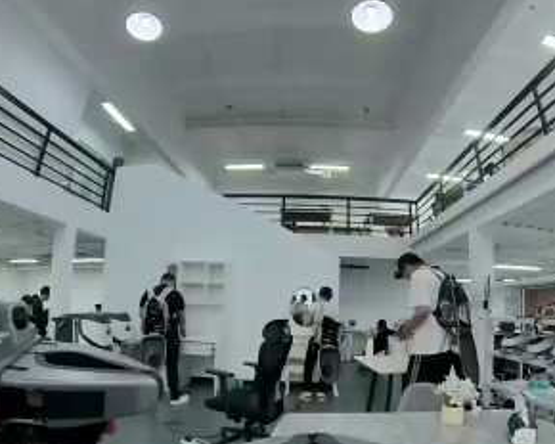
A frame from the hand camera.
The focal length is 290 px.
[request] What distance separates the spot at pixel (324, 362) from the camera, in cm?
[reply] 374 centimetres
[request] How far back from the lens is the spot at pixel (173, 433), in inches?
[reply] 90 inches
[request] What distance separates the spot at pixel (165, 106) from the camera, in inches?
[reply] 282 inches
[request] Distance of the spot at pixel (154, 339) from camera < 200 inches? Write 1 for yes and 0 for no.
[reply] 1
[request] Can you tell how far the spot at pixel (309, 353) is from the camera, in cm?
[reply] 390 centimetres
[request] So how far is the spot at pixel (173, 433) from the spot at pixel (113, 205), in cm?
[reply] 413 centimetres
